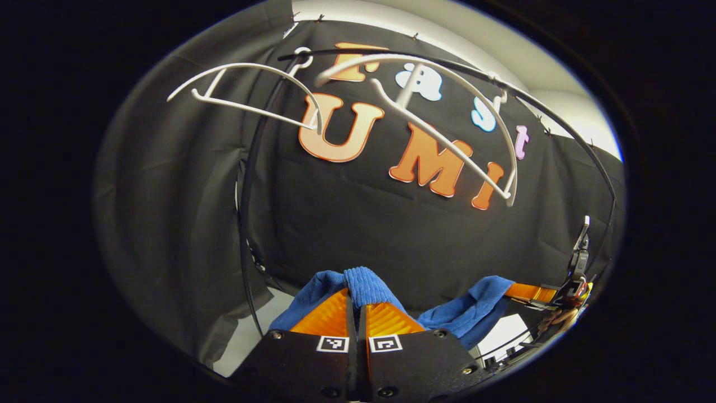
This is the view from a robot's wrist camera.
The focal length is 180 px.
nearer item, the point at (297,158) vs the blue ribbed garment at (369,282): the blue ribbed garment at (369,282)
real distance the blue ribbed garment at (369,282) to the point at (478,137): 0.908 m
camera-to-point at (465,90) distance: 0.581 m
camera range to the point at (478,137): 0.668 m
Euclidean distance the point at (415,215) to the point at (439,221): 0.140 m
